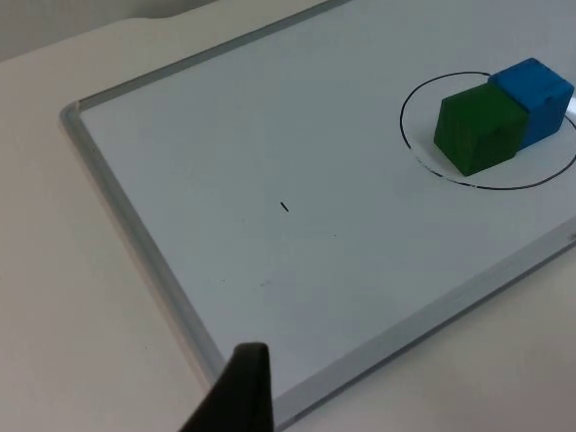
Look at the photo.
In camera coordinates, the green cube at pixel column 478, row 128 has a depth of 48 cm.
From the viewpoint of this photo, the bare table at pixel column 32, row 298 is 47 cm away.
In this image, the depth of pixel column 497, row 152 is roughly 51 cm.
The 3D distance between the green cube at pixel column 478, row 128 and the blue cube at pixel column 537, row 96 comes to 6 cm.
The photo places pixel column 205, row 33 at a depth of 69 cm.
